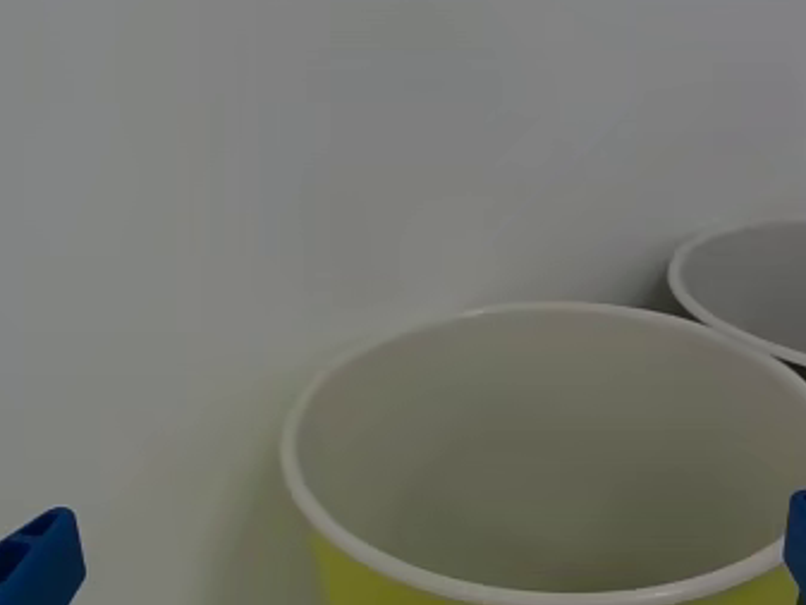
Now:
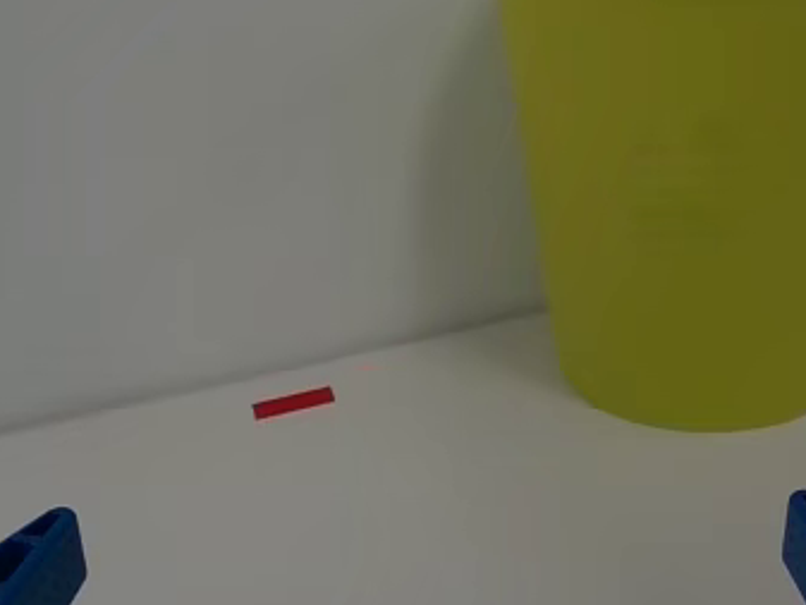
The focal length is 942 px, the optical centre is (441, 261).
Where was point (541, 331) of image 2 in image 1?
out of view
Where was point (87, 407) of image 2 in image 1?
out of view
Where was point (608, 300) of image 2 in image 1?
out of view
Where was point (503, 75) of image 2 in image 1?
[306, 516]
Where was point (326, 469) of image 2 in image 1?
out of view
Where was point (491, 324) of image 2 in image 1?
out of view
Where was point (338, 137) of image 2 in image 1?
out of view
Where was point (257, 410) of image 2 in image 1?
out of view
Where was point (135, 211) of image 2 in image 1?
out of view
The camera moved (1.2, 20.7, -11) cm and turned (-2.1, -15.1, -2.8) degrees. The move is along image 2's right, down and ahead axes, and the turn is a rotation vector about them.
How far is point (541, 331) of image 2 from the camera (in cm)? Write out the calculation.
Same point in image 1: out of view, so can't triangulate
Depth by eye ≈ 58.4 cm
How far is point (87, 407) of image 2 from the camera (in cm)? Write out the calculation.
Same point in image 1: out of view, so can't triangulate
Depth by eye ≈ 54.4 cm
